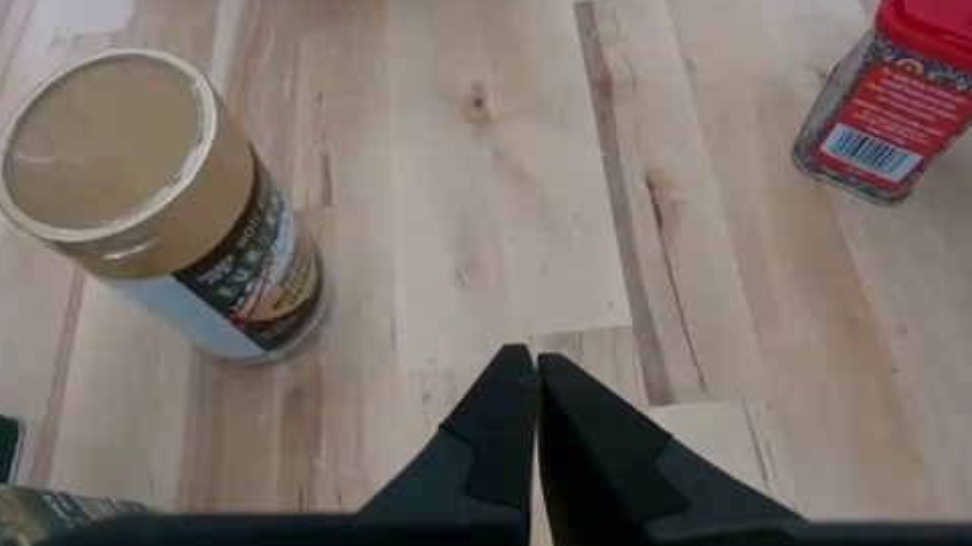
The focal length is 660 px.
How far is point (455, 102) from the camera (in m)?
0.295
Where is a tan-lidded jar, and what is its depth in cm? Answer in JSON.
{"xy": [132, 180], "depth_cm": 16.3}
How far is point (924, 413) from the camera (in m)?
0.225
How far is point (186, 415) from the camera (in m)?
0.246
